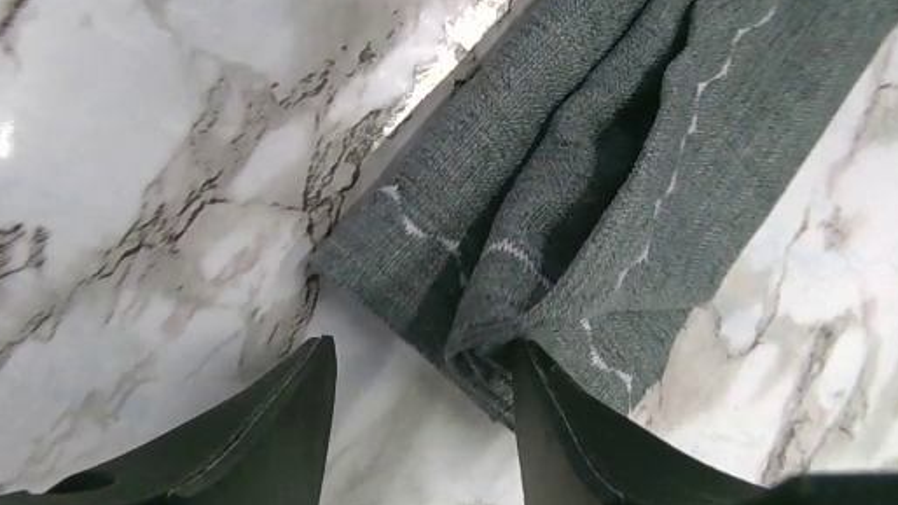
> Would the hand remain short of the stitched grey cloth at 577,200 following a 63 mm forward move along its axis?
no
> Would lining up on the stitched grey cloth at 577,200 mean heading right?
yes
